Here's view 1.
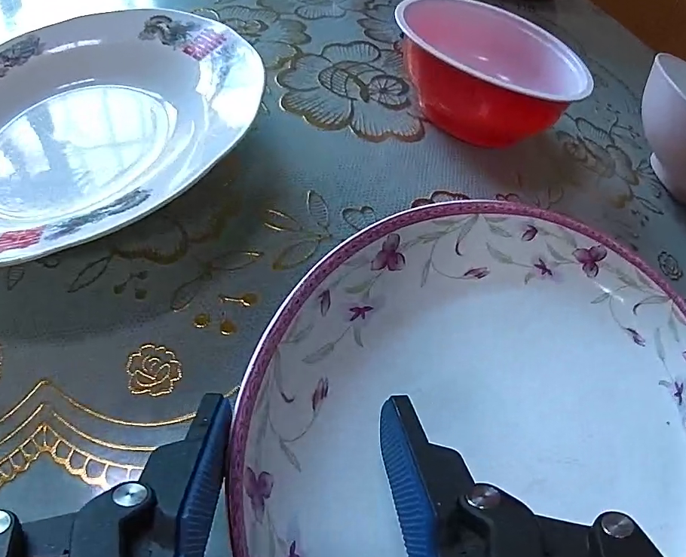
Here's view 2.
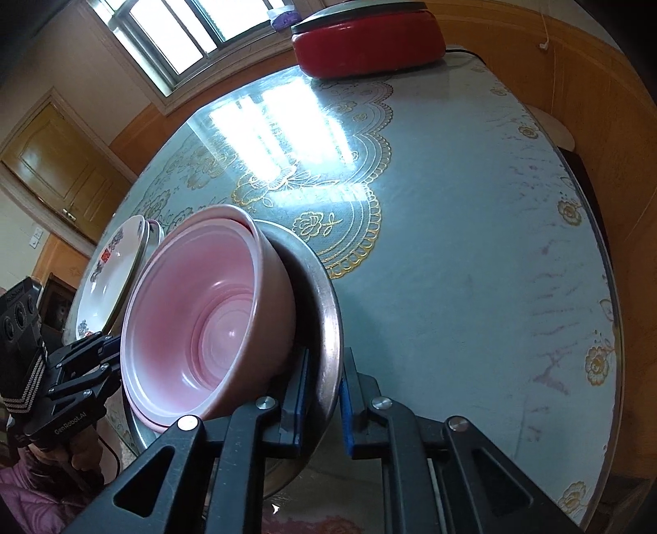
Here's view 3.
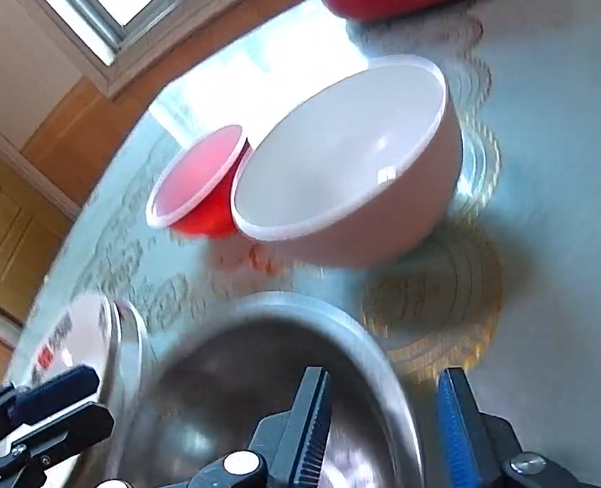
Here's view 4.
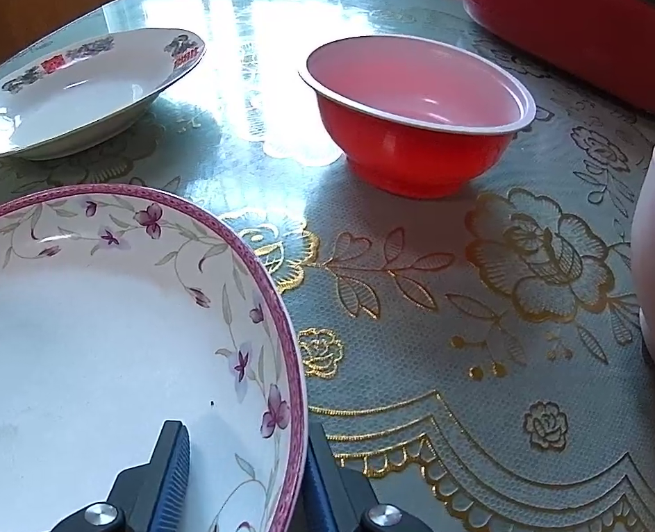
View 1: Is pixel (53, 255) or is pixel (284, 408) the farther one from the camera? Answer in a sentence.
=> Of the two, pixel (53, 255) and pixel (284, 408), the farther is pixel (53, 255).
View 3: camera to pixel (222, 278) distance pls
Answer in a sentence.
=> From where the picture was taken, pixel (222, 278) is about 34.1 cm away.
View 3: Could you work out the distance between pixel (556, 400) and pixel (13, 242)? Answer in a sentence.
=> As the crow flies, pixel (556, 400) to pixel (13, 242) is 294.3 cm.
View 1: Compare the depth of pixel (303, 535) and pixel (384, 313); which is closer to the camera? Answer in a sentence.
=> Comparing pixel (303, 535) with pixel (384, 313), the nearer to the camera is pixel (303, 535).
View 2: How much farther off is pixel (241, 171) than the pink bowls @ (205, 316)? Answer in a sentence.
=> The depth gap between the pink bowls @ (205, 316) and the farther pixel (241, 171) is 15.0 cm.
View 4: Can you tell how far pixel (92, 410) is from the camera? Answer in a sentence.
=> Measured from the camera, pixel (92, 410) is 12.4 cm away.
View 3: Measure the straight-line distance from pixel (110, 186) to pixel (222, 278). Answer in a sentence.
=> The estimated distance from pixel (222, 278) to pixel (110, 186) is 52.7 cm.
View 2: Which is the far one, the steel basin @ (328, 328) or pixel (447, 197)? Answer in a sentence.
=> Given the steel basin @ (328, 328) and pixel (447, 197), the farther one from the lens is pixel (447, 197).
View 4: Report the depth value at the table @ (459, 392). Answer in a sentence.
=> The range from the camera to the table @ (459, 392) is 14.6 cm.
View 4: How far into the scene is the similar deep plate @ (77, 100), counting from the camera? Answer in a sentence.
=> The z-distance from the camera to the similar deep plate @ (77, 100) is 27.5 cm.
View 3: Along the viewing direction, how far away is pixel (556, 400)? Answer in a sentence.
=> The camera is separated from pixel (556, 400) by 14.3 cm.
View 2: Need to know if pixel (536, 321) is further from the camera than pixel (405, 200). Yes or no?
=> no
